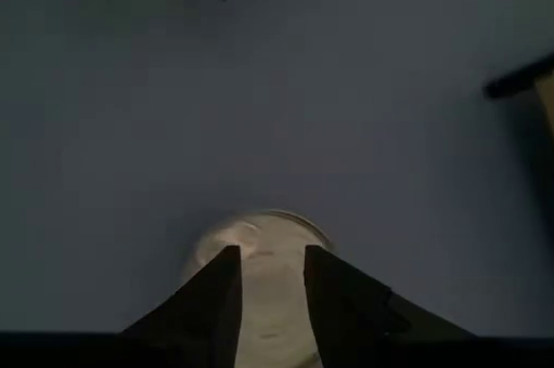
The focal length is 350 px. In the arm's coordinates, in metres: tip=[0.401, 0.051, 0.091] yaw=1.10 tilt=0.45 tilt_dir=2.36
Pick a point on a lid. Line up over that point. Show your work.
Lid: at (261, 244)
Where the gripper would land: (231, 242)
Offset right in the picture ≈ 0.011 m
Offset up in the picture ≈ 0.000 m
Picture right, in the arm's axes = (cos(yaw), sin(yaw)) = (cos(1.10), sin(1.10)) = (0.454, 0.891)
Picture up, in the arm's axes = (-sin(yaw), cos(yaw)) = (-0.891, 0.454)
Move = offset right * picture right + offset up * picture up = 0.011 * (0.454, 0.891) + 0.000 * (-0.891, 0.454) = (0.005, 0.010) m
New position = tip + move = (0.401, 0.051) + (0.005, 0.010) = (0.406, 0.061) m
Distance to move = sqrt(0.005^2 + 0.010^2) = 0.011 m
Already lined up (within 0.02 m)? 0.011 < 0.02, so yes
